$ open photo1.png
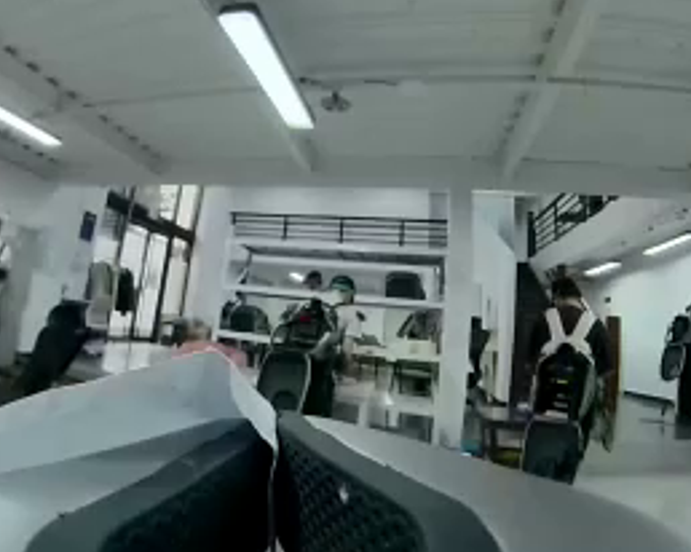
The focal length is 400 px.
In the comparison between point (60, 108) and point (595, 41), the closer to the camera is point (595, 41).
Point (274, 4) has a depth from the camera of 1.92 metres.
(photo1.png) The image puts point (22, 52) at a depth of 2.13 metres.
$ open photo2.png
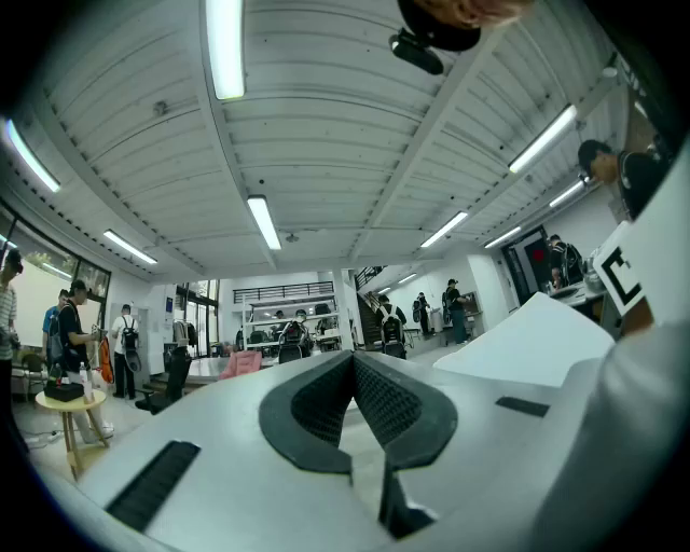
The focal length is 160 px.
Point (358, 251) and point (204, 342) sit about 7.50 metres from each other.
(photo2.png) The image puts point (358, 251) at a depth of 3.60 metres.
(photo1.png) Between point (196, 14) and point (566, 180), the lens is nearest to point (196, 14).
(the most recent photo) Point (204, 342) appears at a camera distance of 5.31 metres.
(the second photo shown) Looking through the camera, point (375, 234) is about 3.34 metres away.
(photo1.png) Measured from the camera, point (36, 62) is 2.29 metres away.
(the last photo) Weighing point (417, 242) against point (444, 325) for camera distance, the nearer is point (417, 242).
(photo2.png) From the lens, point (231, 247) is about 2.76 metres away.
